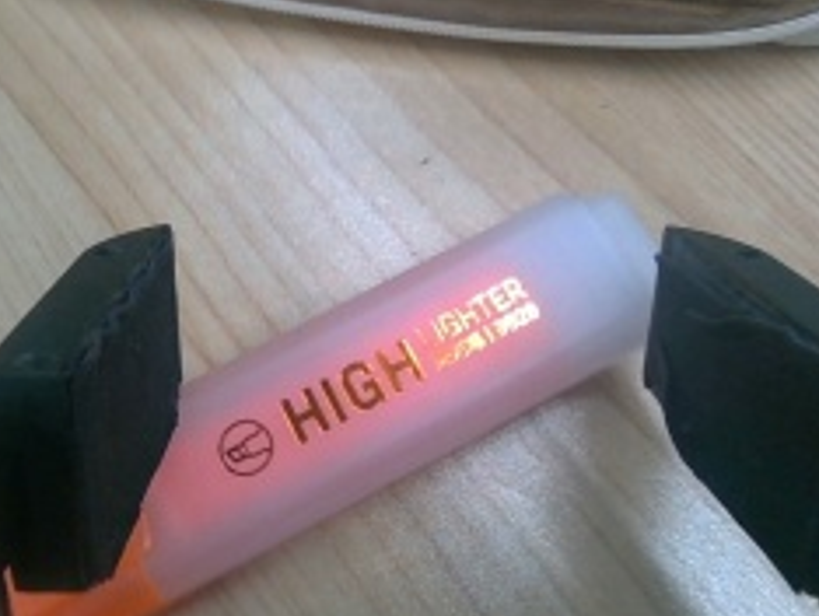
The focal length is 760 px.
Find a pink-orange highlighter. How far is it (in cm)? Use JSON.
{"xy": [372, 390], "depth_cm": 10.1}
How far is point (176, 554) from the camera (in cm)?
9.5
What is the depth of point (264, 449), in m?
0.098
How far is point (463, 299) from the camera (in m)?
0.107
